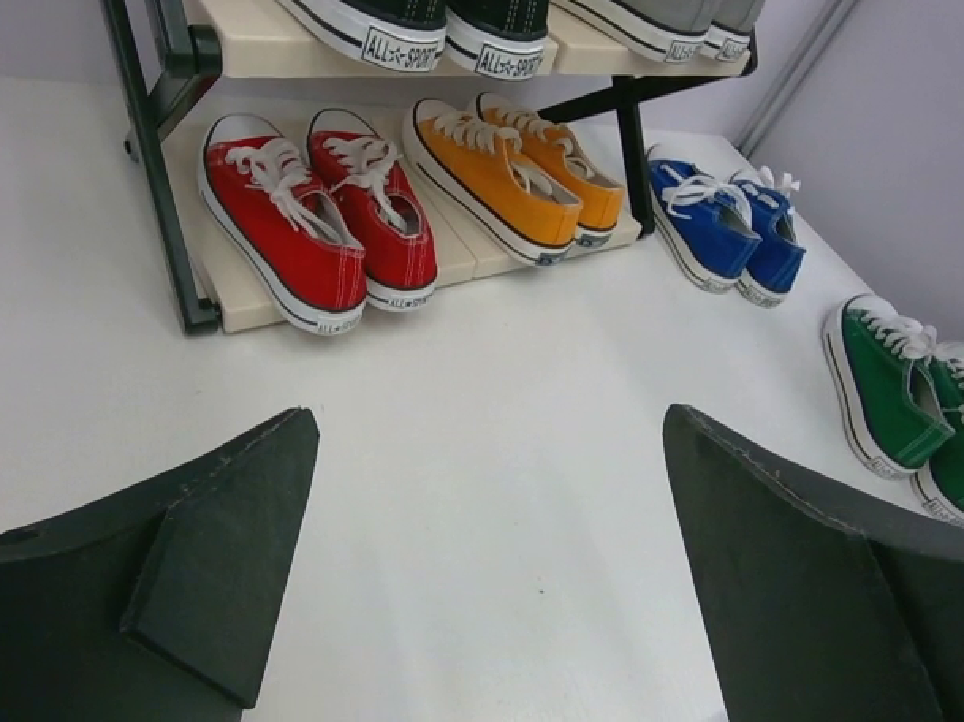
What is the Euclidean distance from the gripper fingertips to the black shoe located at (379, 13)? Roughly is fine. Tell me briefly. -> About 236 millimeters from the black shoe located at (379, 13).
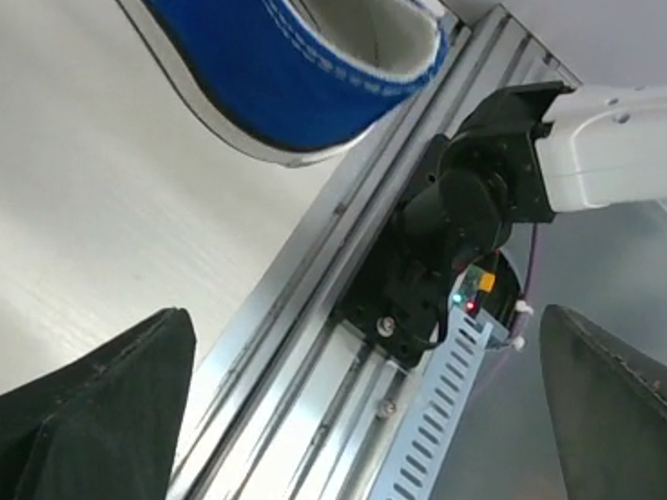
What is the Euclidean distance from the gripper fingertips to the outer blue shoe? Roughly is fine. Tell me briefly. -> About 63 millimeters from the outer blue shoe.
